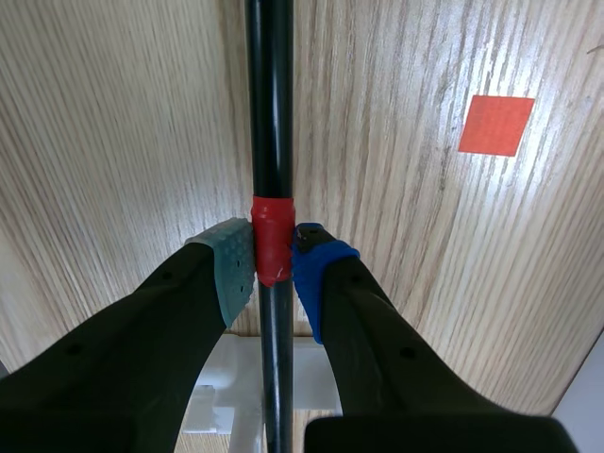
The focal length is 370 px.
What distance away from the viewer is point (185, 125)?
116mm

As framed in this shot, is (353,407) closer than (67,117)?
Yes

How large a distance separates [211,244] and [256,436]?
86 mm

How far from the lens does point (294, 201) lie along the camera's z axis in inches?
5.18

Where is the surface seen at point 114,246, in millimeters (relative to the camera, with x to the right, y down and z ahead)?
(-74, 9, 141)

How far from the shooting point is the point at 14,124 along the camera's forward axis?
4.53 inches

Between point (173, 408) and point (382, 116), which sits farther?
point (382, 116)

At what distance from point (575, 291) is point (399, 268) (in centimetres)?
7.6

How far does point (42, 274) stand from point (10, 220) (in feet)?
0.08

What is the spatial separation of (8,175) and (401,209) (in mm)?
137

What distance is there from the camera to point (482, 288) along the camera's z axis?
0.15m

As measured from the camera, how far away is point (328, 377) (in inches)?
6.34

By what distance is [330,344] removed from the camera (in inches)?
3.64

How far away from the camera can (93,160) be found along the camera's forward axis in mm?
122

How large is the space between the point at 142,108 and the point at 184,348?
75 mm

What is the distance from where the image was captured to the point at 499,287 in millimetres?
153

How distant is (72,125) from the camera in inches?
4.55

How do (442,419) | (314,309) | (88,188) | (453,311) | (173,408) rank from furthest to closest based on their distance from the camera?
(453,311)
(88,188)
(314,309)
(173,408)
(442,419)

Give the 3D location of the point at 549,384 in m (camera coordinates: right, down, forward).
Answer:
(0.124, 0.082, 0.187)

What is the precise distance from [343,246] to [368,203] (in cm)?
4.0

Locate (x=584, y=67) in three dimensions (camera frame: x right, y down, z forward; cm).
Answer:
(8.1, -4.6, 10.7)

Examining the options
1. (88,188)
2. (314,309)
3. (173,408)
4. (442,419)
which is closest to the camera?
(442,419)

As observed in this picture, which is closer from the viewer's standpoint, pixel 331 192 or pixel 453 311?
pixel 331 192
